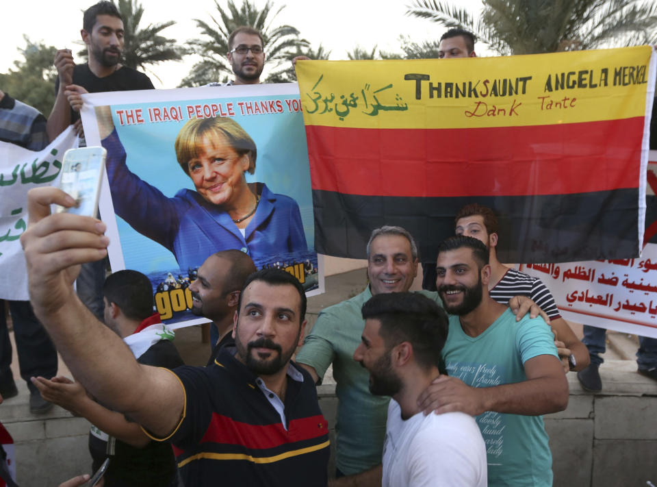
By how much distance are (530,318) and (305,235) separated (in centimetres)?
196

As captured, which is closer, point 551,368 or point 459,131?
point 551,368

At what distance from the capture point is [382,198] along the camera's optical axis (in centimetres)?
385

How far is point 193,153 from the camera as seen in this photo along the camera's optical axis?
380 centimetres

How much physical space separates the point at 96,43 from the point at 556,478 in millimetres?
4172

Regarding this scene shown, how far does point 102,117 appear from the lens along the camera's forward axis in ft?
11.9

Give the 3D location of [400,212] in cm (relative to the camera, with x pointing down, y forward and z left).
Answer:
(-20, 385, -46)

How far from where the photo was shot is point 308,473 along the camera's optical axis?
6.12 ft

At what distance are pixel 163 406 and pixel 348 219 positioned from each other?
2.49m

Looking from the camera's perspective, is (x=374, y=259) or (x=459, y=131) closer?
(x=374, y=259)

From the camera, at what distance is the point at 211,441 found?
1.74m

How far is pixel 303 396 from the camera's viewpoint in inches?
80.0

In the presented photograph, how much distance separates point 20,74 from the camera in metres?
21.9

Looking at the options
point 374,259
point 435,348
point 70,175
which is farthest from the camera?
point 374,259

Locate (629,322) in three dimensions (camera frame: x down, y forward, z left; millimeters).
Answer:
(514, 3945, -1969)

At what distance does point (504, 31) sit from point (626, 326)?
791 cm

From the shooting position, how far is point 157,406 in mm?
1520

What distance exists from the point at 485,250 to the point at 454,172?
130 centimetres

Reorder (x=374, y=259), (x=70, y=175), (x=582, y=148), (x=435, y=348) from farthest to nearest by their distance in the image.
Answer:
(x=582, y=148) → (x=374, y=259) → (x=435, y=348) → (x=70, y=175)

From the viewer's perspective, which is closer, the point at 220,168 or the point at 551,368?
the point at 551,368

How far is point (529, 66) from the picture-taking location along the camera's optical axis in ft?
12.0

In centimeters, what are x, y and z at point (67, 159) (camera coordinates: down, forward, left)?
(-17, 122, 53)

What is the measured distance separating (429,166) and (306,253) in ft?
3.26
